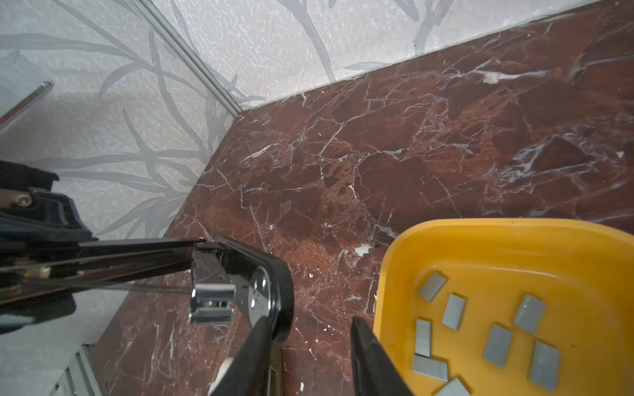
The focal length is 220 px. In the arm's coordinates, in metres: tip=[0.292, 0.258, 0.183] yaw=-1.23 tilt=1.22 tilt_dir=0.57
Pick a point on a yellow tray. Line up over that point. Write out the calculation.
Yellow tray: pixel (480, 226)
Where the gripper would land: (399, 360)
Error right in the picture: about 0.095 m
Error up in the picture: about 0.074 m
Picture right, in the arm's axes = (cos(yaw), sin(yaw)) = (cos(-1.23), sin(-1.23)) = (0.334, -0.942)
Picture up, in the arm's axes = (-sin(yaw), cos(yaw)) = (0.942, 0.334)
Move = error right * picture right + error up * picture up = 0.095 * (0.334, -0.942) + 0.074 * (0.942, 0.334) = (0.101, -0.065) m
Goal = tip + move = (0.292, 0.258) + (0.101, -0.065) = (0.393, 0.193) m
Distance to move = sqrt(0.101^2 + (-0.065)^2) = 0.120 m
Lined up before moving (within 0.02 m)? 0.120 >= 0.02, so no
